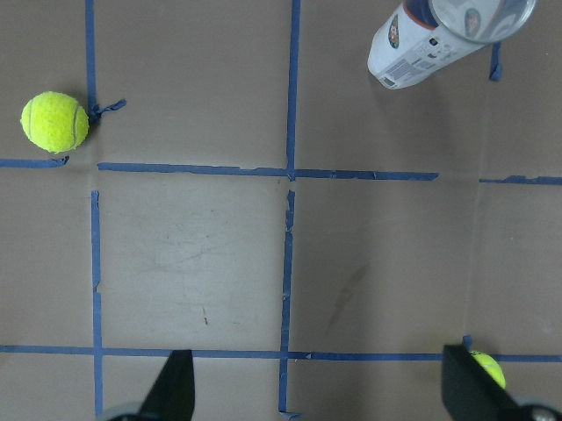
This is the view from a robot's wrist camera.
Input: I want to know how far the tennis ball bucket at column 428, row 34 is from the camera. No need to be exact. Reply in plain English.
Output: 32 centimetres, roughly.
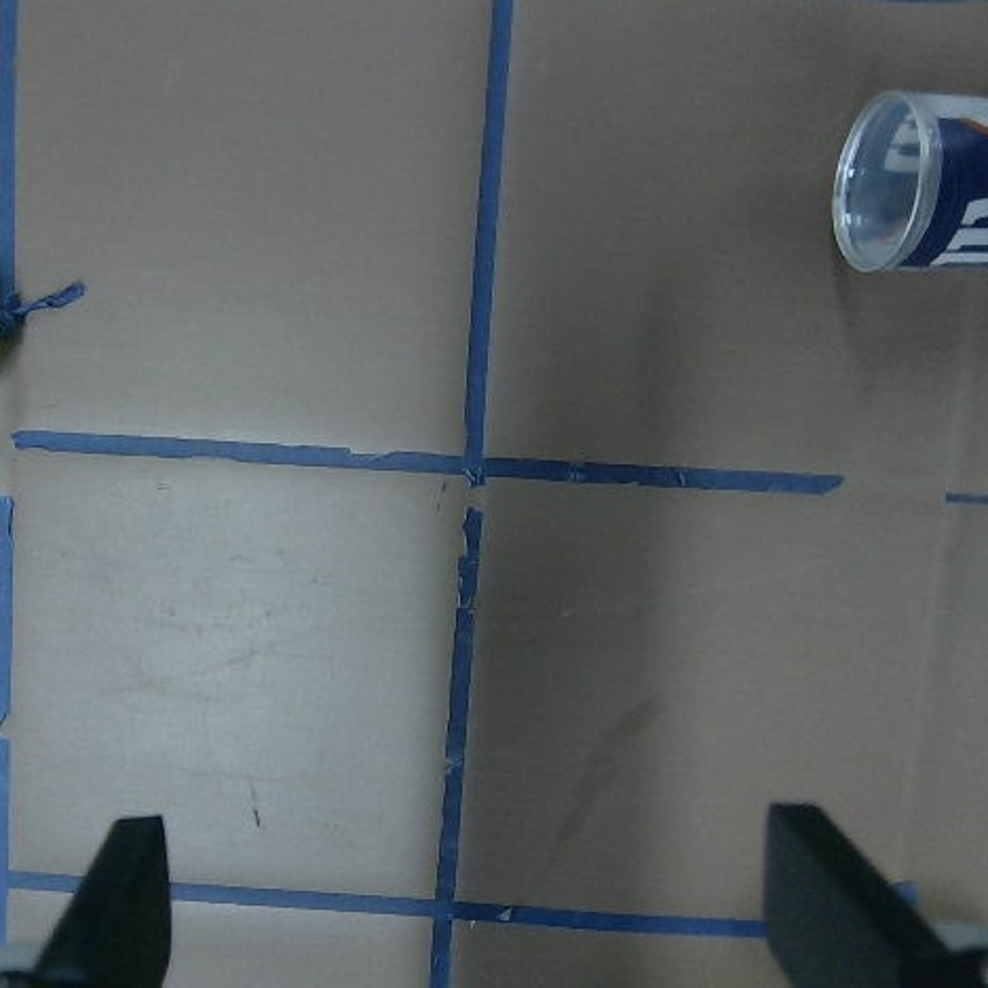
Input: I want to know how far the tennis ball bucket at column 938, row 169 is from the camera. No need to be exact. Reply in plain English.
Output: 40 centimetres, roughly.
